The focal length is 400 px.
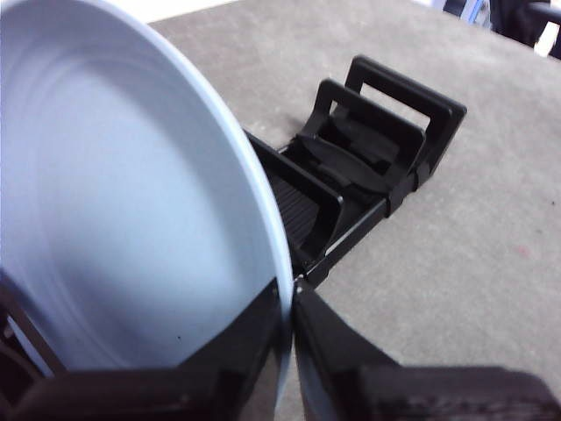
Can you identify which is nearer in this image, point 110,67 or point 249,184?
point 249,184

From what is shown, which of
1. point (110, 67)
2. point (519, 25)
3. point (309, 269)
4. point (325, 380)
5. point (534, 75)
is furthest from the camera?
point (519, 25)

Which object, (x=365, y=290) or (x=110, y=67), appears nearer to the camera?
(x=110, y=67)

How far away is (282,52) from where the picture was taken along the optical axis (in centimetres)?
55.2

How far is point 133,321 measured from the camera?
0.172 meters

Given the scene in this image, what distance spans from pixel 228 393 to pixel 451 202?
0.364m

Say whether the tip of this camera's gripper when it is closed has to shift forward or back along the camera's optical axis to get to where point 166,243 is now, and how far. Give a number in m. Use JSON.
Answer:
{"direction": "forward", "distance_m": 0.031}

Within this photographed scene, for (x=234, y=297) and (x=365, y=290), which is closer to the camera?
(x=234, y=297)

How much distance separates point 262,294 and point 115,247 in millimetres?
81

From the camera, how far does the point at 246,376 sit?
7.5cm

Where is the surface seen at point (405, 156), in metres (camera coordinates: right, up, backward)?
(0.100, 0.046, -0.337)

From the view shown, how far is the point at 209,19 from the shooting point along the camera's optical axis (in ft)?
1.935

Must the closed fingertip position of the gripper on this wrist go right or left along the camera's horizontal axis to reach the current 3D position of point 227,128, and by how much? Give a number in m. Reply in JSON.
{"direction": "left", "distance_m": 0.017}

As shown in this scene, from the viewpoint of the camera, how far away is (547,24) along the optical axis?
1.123 m

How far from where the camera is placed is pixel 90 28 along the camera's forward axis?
5.18 inches

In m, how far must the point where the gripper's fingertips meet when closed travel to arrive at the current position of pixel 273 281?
0.010

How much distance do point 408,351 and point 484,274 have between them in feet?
0.341

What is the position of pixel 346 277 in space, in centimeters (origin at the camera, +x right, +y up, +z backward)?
(4.6, -5.2, -30.8)

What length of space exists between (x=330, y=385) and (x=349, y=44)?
1.966 ft

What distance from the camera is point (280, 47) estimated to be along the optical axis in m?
0.560

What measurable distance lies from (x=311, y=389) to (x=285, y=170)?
202mm

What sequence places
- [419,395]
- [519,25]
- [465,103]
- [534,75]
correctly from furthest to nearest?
[519,25] > [534,75] > [465,103] > [419,395]

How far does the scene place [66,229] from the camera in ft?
0.575

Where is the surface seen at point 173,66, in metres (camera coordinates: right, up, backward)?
(-0.032, 0.041, -0.113)

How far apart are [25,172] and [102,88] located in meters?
0.061

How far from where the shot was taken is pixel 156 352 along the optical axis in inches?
6.66

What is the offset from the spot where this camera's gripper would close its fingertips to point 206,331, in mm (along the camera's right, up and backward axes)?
(-32, -17, -32)
